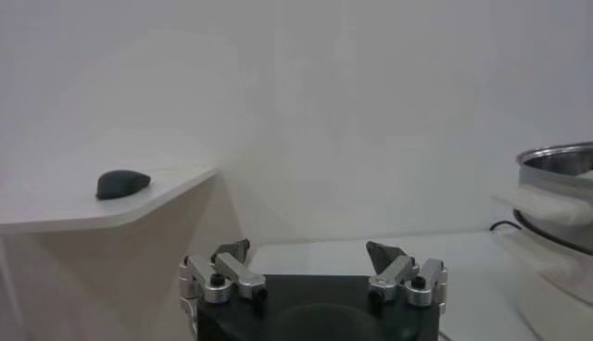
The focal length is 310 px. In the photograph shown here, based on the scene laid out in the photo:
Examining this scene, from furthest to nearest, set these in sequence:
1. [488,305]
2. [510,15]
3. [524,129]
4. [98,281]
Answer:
[98,281]
[524,129]
[510,15]
[488,305]

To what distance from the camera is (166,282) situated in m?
0.802

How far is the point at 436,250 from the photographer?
634 millimetres

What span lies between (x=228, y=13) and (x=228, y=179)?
360 millimetres

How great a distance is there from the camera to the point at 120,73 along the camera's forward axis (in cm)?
67.7

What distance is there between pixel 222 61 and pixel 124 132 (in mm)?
288

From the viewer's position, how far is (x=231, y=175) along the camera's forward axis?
719 mm

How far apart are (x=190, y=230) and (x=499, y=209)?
0.738 m

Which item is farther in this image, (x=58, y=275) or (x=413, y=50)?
(x=58, y=275)

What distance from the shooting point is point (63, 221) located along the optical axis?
1.289 feet

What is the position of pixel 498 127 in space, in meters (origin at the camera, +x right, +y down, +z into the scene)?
(0.433, -0.096, 0.654)

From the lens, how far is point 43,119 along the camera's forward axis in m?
0.711

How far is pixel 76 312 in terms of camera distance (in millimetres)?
847

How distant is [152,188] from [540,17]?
32.18 inches

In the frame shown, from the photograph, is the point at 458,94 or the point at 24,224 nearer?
the point at 24,224

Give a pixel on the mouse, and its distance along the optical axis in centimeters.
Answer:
(121, 183), 49.0 centimeters

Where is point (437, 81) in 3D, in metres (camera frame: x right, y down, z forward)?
(0.296, -0.192, 0.641)

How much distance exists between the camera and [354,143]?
2.236 feet
